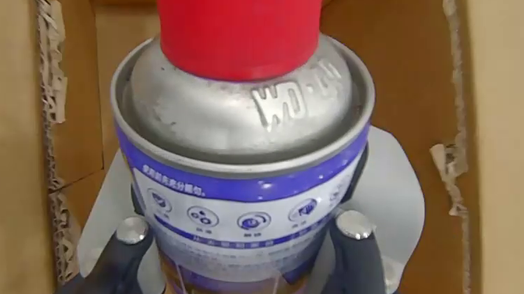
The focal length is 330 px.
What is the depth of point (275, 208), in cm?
7.3
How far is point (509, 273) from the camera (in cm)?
20.0
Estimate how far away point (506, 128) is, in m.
0.198
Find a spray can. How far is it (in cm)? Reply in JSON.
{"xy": [242, 115], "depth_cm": 6.6}
